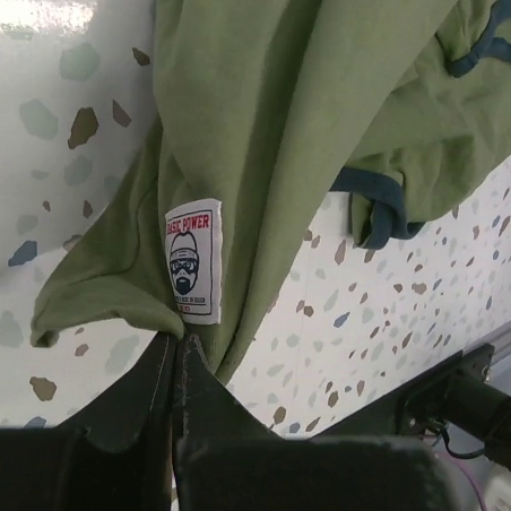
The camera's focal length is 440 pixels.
Prompt: Taking the green cloth at x=286, y=86 as reference, does the white sewn label lie to the right or left of it in the picture?
Response: Left.

Prompt: Measured from the white sewn label, is the green cloth at x=286, y=86 up or down in the camera frame?
Response: Up.

